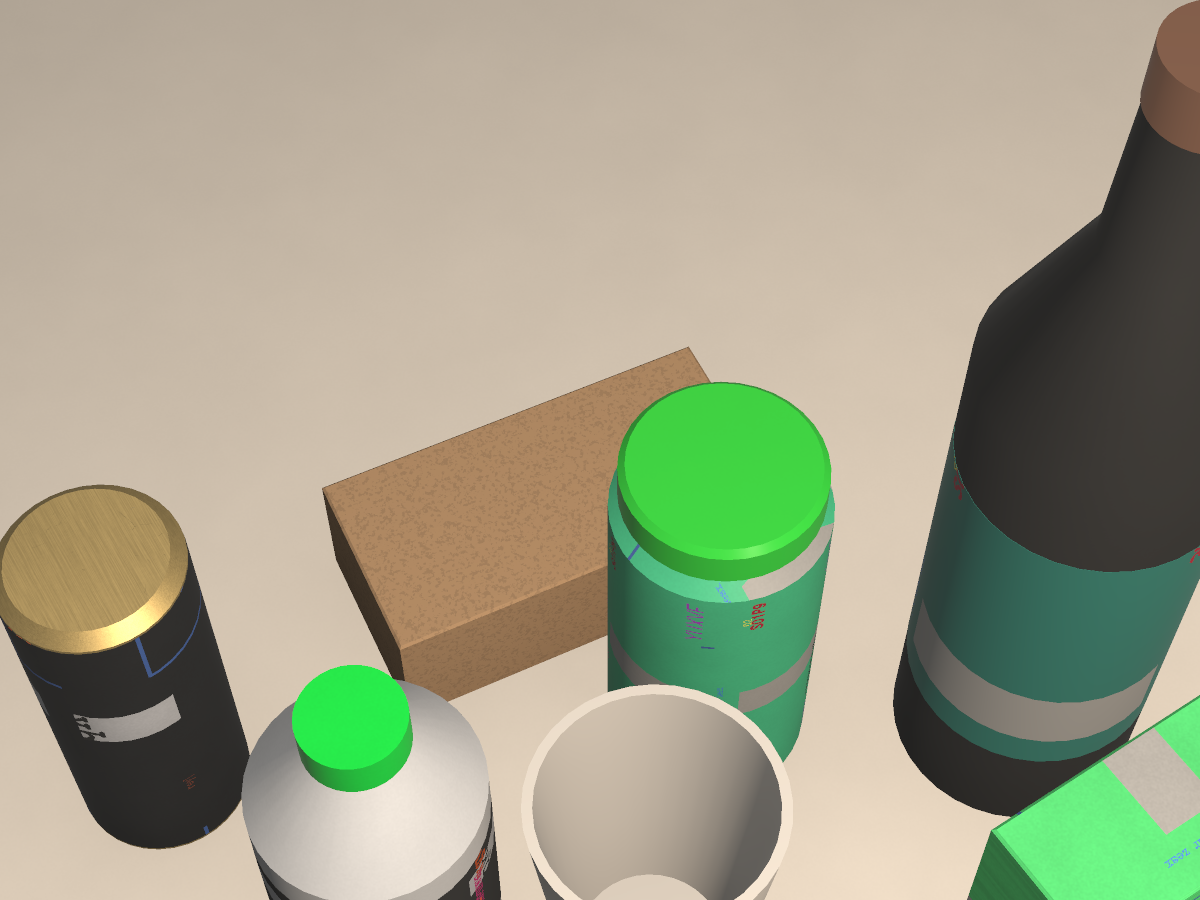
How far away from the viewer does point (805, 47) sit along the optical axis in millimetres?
878

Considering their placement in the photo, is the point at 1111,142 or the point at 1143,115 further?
the point at 1111,142

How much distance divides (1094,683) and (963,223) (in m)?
0.259

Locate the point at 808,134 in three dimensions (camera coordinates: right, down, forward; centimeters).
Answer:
(8.1, -12.3, 85.1)

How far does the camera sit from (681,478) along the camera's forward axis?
58.6 centimetres

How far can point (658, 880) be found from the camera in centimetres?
67.2

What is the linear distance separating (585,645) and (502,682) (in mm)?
30

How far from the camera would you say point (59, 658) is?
0.578 m

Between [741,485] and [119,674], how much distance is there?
0.175 meters

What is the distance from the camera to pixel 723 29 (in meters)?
0.883

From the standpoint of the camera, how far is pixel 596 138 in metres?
0.850

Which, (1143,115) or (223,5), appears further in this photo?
(223,5)

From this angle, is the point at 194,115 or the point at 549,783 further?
the point at 194,115

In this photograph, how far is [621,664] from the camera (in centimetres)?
64.9

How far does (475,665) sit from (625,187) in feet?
0.732

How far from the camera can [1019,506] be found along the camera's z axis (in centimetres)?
55.7

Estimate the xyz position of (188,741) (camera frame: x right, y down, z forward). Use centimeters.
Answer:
(-11.9, 8.5, 63.4)
